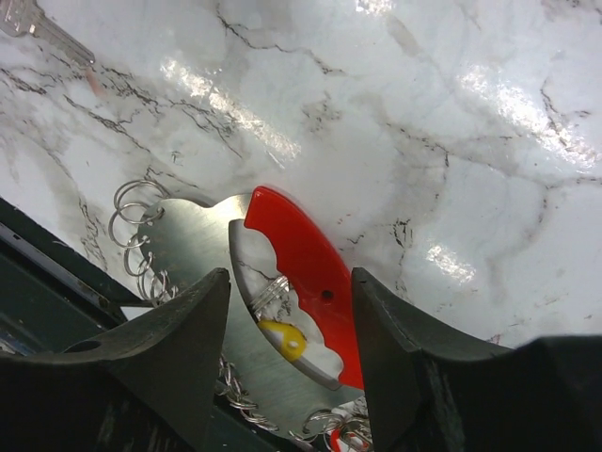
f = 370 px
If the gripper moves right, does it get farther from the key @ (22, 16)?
Yes
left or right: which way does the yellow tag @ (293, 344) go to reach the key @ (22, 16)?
left
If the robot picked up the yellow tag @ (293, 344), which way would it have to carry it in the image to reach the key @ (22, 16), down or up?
up
